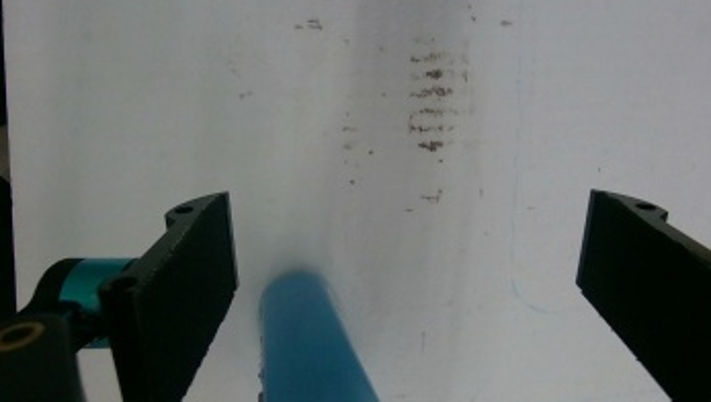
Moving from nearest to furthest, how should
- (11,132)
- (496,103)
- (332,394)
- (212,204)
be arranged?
(212,204) < (332,394) < (11,132) < (496,103)

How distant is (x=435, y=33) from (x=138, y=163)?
193 mm

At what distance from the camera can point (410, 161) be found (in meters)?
0.284

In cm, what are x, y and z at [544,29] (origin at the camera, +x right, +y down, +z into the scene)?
(12.6, -11.4, 29.1)

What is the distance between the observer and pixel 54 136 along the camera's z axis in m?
0.240

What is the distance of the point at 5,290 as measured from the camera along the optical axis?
348mm

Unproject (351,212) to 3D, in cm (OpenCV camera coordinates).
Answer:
(-0.2, 0.7, 28.0)

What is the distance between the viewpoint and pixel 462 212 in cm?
29.6

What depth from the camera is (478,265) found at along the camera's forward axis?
0.303 metres

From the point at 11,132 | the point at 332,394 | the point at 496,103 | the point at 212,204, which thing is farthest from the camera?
the point at 496,103

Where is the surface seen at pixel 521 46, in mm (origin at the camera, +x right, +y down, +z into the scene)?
(110, -102, 289)

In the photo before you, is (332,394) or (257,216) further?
(257,216)

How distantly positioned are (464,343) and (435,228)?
0.084m

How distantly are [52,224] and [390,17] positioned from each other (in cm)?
22.7

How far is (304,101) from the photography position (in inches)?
10.44

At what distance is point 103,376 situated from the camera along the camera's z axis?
0.852ft

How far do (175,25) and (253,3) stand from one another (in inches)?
1.77

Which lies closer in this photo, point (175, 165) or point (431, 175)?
point (175, 165)

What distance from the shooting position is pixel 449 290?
301 millimetres

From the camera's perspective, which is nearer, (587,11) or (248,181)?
(248,181)

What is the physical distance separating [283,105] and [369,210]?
8.3 cm

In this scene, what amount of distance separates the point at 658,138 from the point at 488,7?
0.164 metres

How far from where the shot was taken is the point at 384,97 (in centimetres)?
27.5
